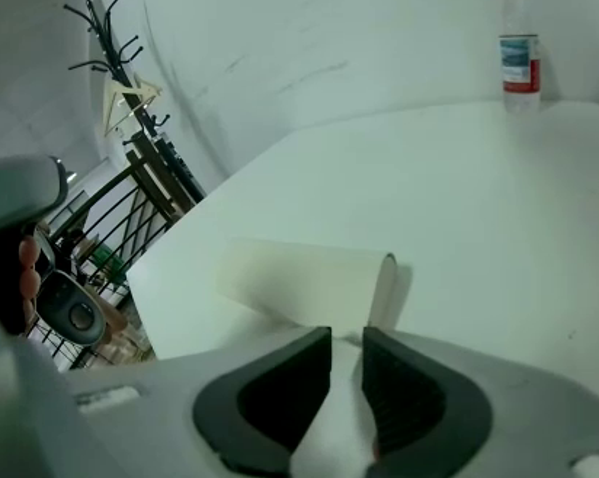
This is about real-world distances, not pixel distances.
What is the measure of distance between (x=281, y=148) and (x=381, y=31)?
395mm

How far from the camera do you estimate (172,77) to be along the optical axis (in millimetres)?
925

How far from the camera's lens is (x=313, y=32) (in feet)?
1.378

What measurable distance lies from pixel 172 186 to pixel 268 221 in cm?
293.8

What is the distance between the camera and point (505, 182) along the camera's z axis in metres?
0.166

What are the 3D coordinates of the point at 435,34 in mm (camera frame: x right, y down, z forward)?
(253, -409, 270)

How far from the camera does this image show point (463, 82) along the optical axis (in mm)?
305

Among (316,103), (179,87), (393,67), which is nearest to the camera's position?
(393,67)

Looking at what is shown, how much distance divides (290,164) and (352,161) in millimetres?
167

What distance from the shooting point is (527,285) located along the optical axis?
103 mm

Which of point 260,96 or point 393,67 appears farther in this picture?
point 260,96

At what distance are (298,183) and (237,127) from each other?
704 millimetres

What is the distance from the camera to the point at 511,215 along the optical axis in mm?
142

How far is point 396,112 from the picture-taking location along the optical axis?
1.446 ft

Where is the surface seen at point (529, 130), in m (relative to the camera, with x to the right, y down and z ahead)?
(0.332, -0.155, 0.187)

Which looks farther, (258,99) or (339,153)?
(258,99)

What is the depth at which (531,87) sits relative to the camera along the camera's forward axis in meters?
0.171

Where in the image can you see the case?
(301, 278)
